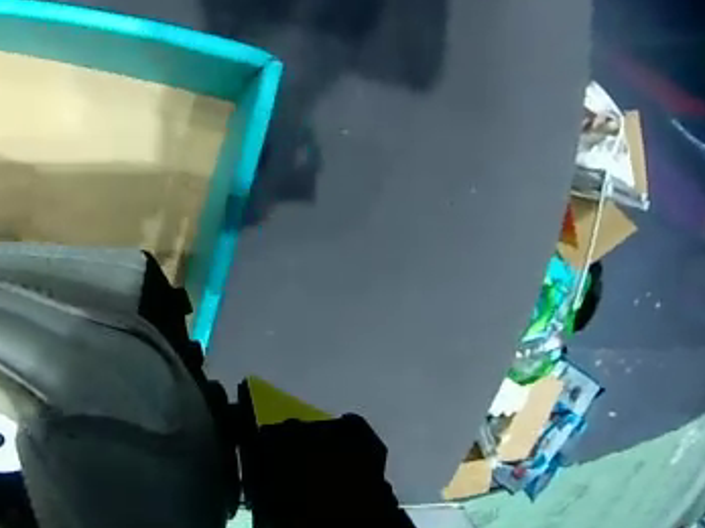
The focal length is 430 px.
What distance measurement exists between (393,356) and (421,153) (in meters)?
0.18

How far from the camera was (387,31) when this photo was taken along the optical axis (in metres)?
0.32

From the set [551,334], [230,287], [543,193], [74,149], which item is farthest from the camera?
[551,334]

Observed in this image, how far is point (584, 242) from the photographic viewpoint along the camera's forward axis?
88.1 centimetres

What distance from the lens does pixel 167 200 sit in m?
0.29

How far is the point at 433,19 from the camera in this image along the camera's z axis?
332 millimetres

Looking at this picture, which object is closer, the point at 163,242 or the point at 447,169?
the point at 163,242

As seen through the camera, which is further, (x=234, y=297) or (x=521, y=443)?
(x=521, y=443)

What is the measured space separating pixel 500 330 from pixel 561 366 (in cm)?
113.6

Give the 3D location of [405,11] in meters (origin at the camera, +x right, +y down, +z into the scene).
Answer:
(0.058, -0.209, 0.321)

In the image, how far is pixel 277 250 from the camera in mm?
336

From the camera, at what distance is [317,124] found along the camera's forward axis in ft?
1.05

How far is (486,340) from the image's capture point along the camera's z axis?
443 millimetres

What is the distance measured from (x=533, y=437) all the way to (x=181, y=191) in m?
1.48

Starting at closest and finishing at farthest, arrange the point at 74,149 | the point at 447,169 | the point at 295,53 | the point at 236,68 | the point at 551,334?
the point at 236,68 < the point at 74,149 < the point at 295,53 < the point at 447,169 < the point at 551,334

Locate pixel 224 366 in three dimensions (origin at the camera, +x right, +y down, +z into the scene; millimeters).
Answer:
(-105, 89, 348)

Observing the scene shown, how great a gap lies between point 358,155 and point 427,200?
76 millimetres

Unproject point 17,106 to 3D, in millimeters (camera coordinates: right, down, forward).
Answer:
(-241, -117, 230)

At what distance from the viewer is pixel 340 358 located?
384 millimetres

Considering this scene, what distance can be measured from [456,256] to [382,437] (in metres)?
0.20

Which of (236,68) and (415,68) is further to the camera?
(415,68)

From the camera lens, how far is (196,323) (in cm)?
19.2

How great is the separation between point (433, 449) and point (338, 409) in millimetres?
152
